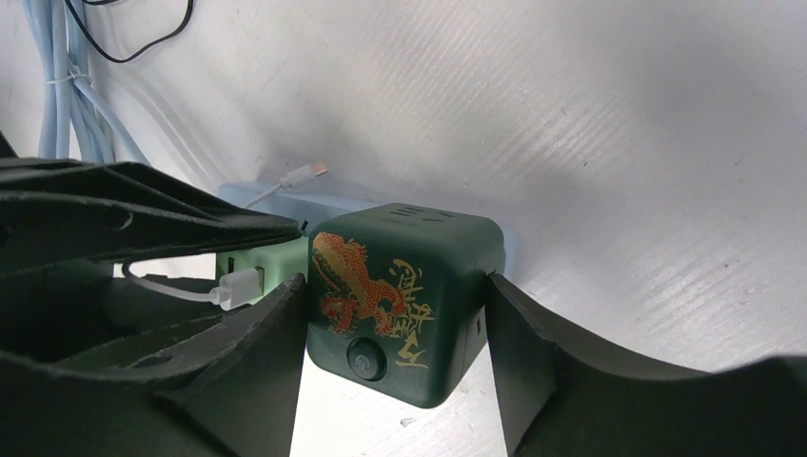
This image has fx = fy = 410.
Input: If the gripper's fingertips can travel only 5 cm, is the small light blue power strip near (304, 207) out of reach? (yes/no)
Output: Yes.
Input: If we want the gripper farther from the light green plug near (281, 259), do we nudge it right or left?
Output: Right.
